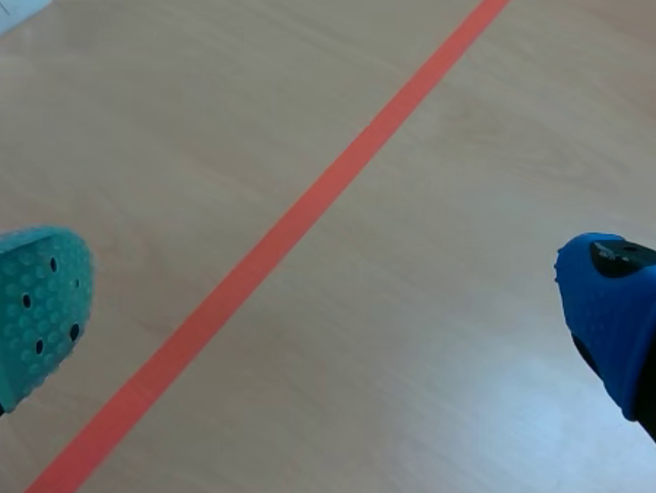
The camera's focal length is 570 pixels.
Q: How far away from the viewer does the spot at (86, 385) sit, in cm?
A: roughly 33cm
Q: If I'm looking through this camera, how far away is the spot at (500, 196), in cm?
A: roughly 39cm
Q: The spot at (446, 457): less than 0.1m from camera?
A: nope
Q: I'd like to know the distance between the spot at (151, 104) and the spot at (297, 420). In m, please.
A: roughly 0.27m
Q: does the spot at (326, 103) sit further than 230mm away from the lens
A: yep
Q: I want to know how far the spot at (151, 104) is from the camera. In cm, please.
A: roughly 44cm
